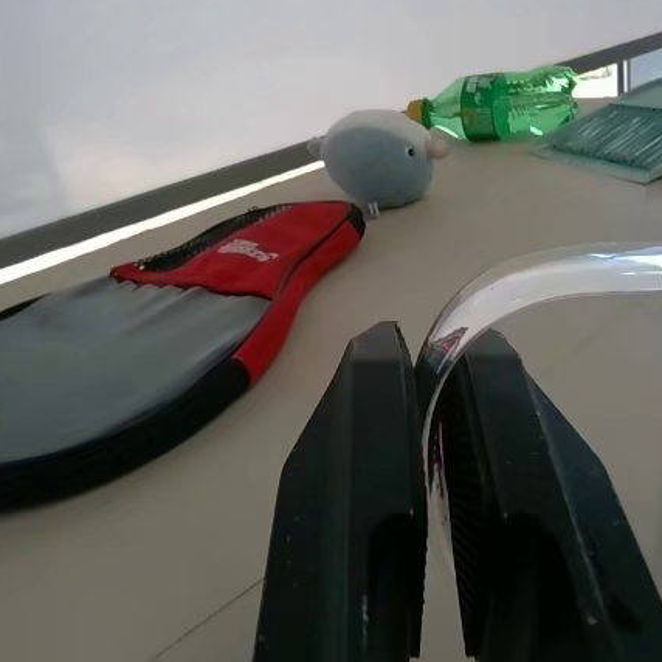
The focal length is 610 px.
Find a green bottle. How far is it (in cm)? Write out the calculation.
Position in the image: (495, 104)
Edges: (489, 75), (496, 138)
Span in the image = √((496 − 489)² + (138 − 75)²) = 63 px
True span ≈ 5.8 cm
Depth = focal length × true span ÷ span in the image = 610 × 5.8 ÷ 63 = 56.2 cm
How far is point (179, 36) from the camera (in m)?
0.650
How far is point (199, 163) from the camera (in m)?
0.703
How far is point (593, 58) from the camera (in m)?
1.069
